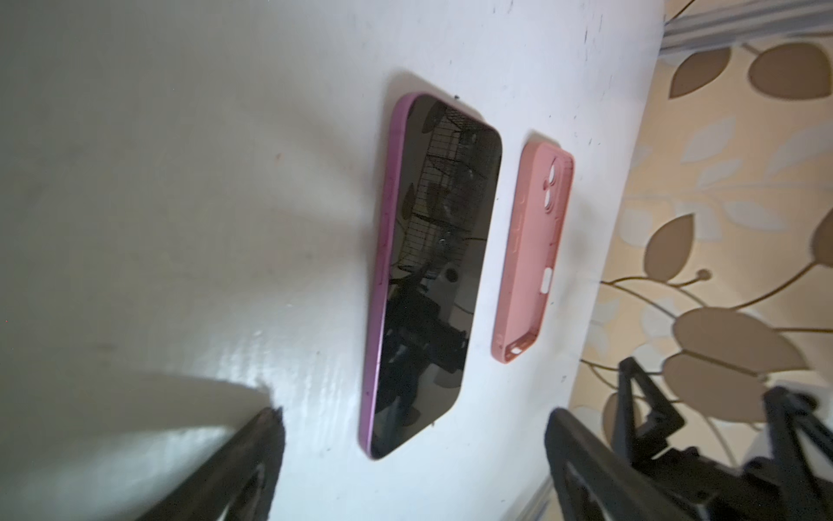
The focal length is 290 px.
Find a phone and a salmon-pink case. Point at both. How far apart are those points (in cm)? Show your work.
Phone: at (444, 147), depth ≈ 12.6 cm
Salmon-pink case: at (545, 172), depth ≈ 21.7 cm
Gap across the image ≈ 8.6 cm
Depth gap = 21.7 - 12.6 = 9.1 cm
Distance = √(gap across the image² + depth gap²) = √(8.6² + 9.1²) = 12.5 cm
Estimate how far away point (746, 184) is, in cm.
43.7
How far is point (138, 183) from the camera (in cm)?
6.4
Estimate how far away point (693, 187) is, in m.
0.474
